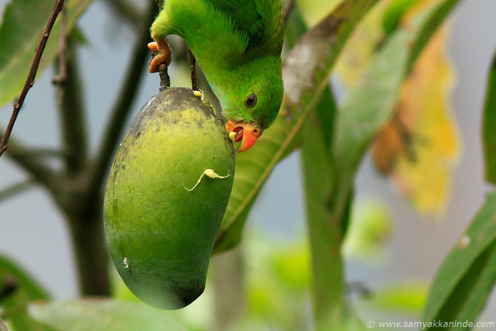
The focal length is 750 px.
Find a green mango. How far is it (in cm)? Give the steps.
Pixel: (167, 199)
Opposite edges: (154, 305), (182, 89)
Size in the image = sqrt((182 - 154)^2 + (305 - 89)^2) = 218 px
True size ≈ 7.6 cm
Distance from the camera = focal length * true size / size in the image = 750 * 7.6 / 218 = 26.1 cm
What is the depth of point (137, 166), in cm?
26.1
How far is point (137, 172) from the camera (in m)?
0.260
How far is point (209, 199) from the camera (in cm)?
26.3
